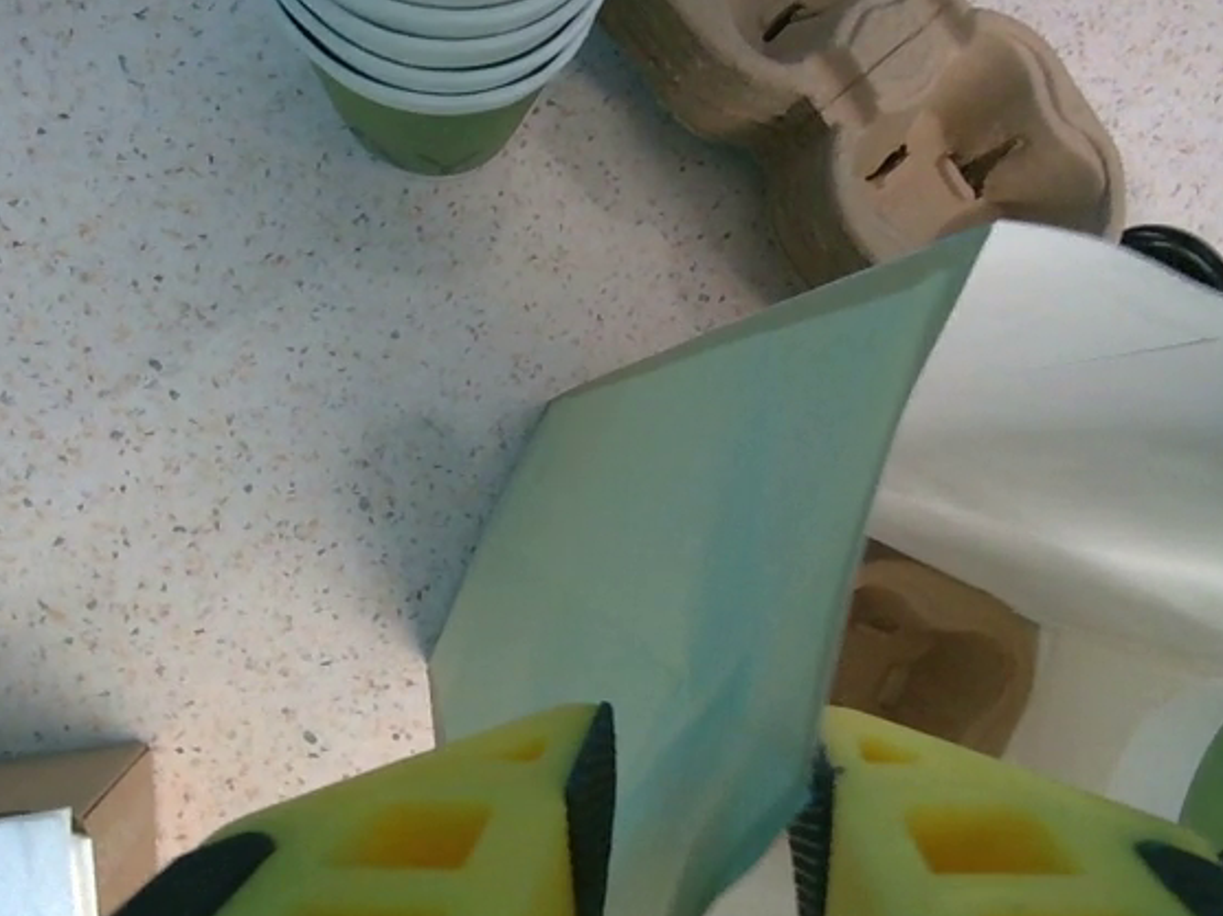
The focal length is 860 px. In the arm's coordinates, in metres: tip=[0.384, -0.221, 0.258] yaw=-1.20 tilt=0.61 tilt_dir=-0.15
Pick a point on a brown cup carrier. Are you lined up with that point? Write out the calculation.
Brown cup carrier: pixel (809, 38)
Spot straight below the gripper: (700, 747)
Offset right in the image ≈ 0.091 m
Offset up in the image ≈ 0.173 m
Image right, in the arm's axes = (cos(yaw), sin(yaw)) = (cos(-1.20), sin(-1.20)) = (0.362, -0.932)
Image up, in the arm's axes = (-sin(yaw), cos(yaw)) = (0.932, 0.362)
Move = offset right × image right + offset up × image up = 0.091 × (0.362, -0.932) + 0.173 × (0.932, 0.362) = (0.194, -0.022) m
Goal = tip + move = (0.384, -0.221) + (0.194, -0.022) = (0.578, -0.243) m
Length of the move = √(0.194² + (-0.022)²) = 0.195 m
Lined up (within 0.02 m)? 0.195 ≥ 0.02, so no
